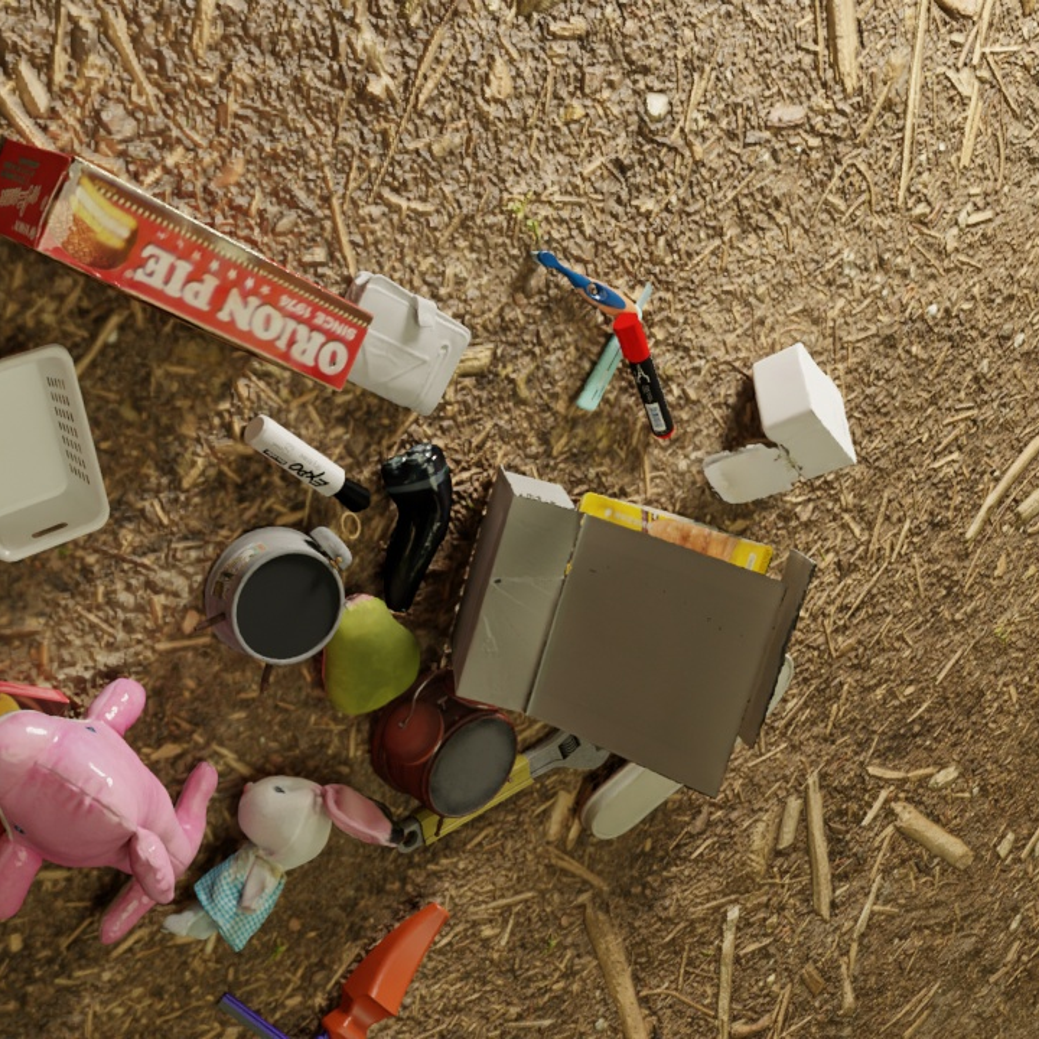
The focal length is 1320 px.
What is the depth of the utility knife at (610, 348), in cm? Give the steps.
Edge pixels: (650, 283), (582, 411)
True size across the line of sight ≈ 12.8 cm
Size in the image = √((650 − 582)² + (411 − 283)²) = 145 px
Depth = focal length × true size ÷ size in the image = 1320 × 12.8 ÷ 145 = 116.5 cm
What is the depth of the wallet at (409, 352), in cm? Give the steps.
Edge pixels: (348, 294), (466, 349)
True size across the line of sight ≈ 10.0 cm
Size in the image = √((466 − 348)² + (349 − 294)²) = 130 px
Depth = focal length × true size ÷ size in the image = 1320 × 10.0 ÷ 130 = 101.5 cm
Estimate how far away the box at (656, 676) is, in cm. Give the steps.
Edge pixels: (461, 602), (785, 690)
True size across the line of sight ≈ 25.2 cm
Size in the image = √((785 − 461)² + (690 − 602)²) = 336 px
Depth = focal length × true size ÷ size in the image = 1320 × 25.2 ÷ 336 = 99.0 cm
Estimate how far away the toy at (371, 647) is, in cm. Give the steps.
Edge pixels: (367, 594), (367, 714)
True size across the line of sight ≈ 9.7 cm
Size in the image = 714 − 594 = 120 px
Depth = focal length × true size ÷ size in the image = 1320 × 9.7 ÷ 120 = 106.7 cm
